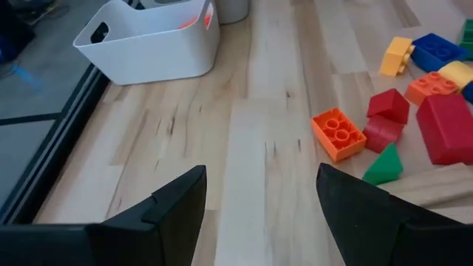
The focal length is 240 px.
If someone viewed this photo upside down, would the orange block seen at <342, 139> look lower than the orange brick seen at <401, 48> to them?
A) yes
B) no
B
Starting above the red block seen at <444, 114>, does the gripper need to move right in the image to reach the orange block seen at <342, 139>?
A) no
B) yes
A
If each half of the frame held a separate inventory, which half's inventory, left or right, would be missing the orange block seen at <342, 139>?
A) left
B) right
A
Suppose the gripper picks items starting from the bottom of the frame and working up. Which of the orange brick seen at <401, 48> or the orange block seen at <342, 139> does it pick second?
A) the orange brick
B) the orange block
A
